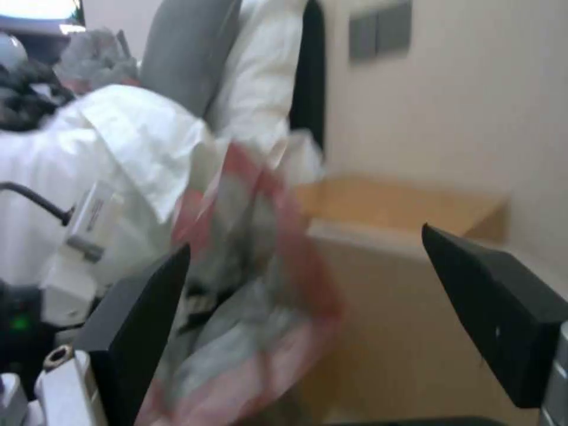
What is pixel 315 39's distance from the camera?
2.761ft

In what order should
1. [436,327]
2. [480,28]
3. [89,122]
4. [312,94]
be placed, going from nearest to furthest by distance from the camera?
[436,327] → [89,122] → [480,28] → [312,94]

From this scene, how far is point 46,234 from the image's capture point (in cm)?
42.7

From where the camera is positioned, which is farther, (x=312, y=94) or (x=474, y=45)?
(x=312, y=94)

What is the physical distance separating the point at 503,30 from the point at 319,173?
19.34 inches

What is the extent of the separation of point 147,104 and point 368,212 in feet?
1.317

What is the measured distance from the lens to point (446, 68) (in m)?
0.627

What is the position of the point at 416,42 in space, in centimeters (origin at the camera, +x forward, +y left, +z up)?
(66.5, -30.8, 30.3)

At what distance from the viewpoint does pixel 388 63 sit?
0.723m

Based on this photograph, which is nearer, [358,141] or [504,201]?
[504,201]

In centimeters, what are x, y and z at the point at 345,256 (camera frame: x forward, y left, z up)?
(48.0, -10.1, -5.1)

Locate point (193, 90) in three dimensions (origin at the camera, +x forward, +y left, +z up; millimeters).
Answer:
(762, 243, 249)

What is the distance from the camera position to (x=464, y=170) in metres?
0.627

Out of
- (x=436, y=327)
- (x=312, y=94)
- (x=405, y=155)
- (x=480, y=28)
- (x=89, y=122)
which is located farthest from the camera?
(x=312, y=94)

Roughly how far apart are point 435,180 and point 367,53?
30.7 cm

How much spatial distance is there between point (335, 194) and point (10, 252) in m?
0.548

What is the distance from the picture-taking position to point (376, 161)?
31.02 inches

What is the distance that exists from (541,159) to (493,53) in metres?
0.177

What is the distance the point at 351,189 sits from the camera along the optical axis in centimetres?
66.2

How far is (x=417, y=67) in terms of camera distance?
0.671 meters

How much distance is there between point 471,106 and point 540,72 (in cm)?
11.2

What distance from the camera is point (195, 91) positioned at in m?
0.764
